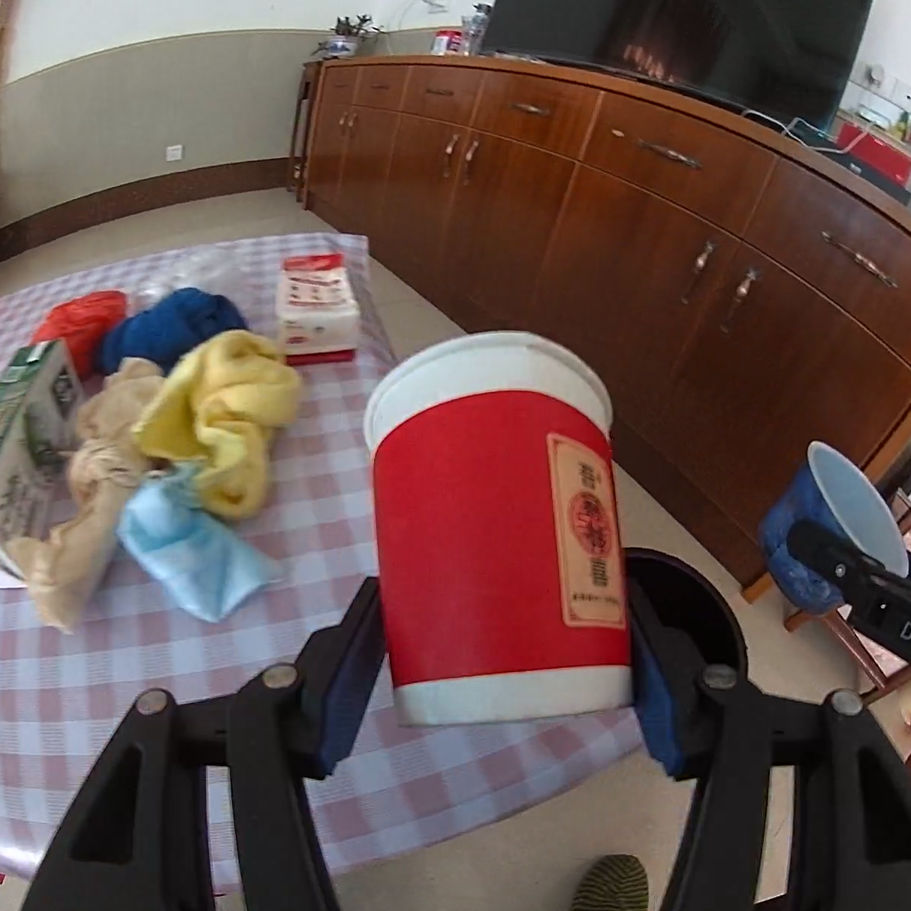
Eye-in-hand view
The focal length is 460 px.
Question: How wide does the hand have to open to take the upright red paper cup?
(A) 0.7 in
(B) 2.2 in
(C) 1.5 in
(D) 1.0 in
Answer: (B)

Question: Is it the bin or the upright red paper cup that's closer to the camera?
(A) the bin
(B) the upright red paper cup
Answer: (B)

Question: Calculate the distance from the tissue pack at (314, 319) to the checked table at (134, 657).
(A) 3.8 in
(B) 8.2 in
Answer: (B)

